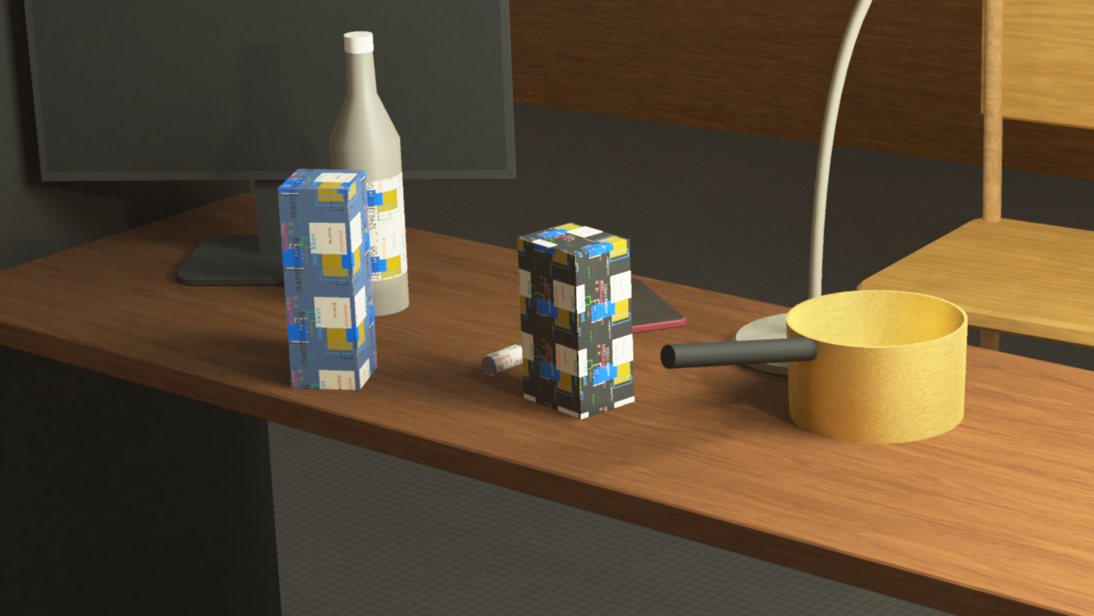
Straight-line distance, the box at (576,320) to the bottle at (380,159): forty centimetres.
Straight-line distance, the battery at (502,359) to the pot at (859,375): forty-one centimetres.
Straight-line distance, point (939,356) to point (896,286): one hundred thirty-four centimetres.
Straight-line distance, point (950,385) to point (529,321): forty-one centimetres.
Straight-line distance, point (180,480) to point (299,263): eighty-two centimetres.
